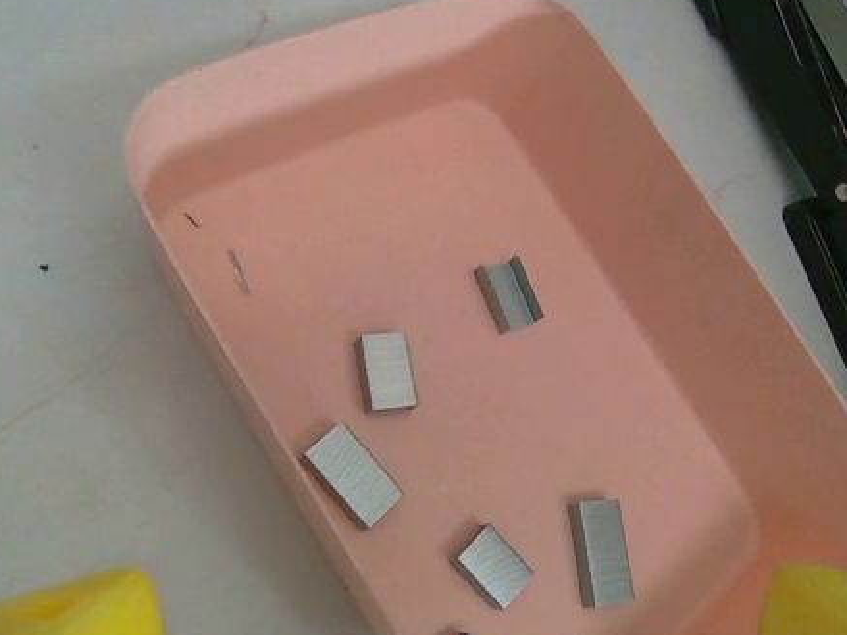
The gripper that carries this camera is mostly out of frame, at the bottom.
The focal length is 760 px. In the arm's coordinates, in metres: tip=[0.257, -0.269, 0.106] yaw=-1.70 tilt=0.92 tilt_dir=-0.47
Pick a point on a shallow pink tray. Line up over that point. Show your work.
Shallow pink tray: pixel (364, 160)
Where the gripper would land: (301, 623)
Gap right in the image ≈ 0.008 m
Gap up in the image ≈ 0.122 m
Image right, in the arm's axes = (cos(yaw), sin(yaw)) = (cos(-1.70), sin(-1.70)) = (-0.129, -0.992)
Image up, in the arm's axes = (-sin(yaw), cos(yaw)) = (0.992, -0.129)
Move = gap right · image right + gap up · image up = 0.008 · (-0.129, -0.992) + 0.122 · (0.992, -0.129) = (0.120, -0.024) m
Target = tip + move = (0.257, -0.269) + (0.120, -0.024) = (0.377, -0.293) m
Distance to move = √(0.120² + (-0.024)²) = 0.122 m
Lined up before the move (within 0.02 m)? 0.122 ≥ 0.02, so no
